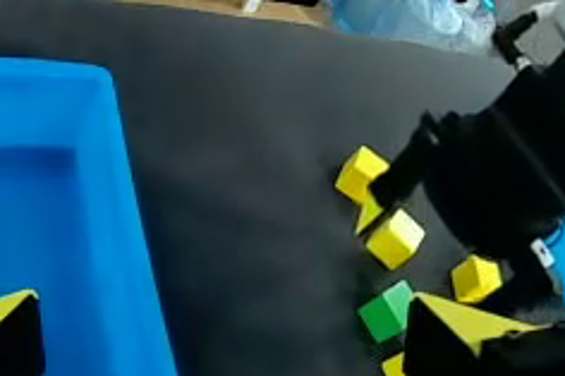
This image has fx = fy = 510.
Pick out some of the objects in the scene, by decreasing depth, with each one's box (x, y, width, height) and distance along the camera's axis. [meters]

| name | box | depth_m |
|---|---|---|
| yellow cube | [335, 146, 53, 60] | 0.393 |
| yellow cube | [450, 254, 53, 50] | 0.365 |
| yellow cube | [366, 211, 58, 57] | 0.357 |
| green cube | [359, 280, 55, 62] | 0.311 |

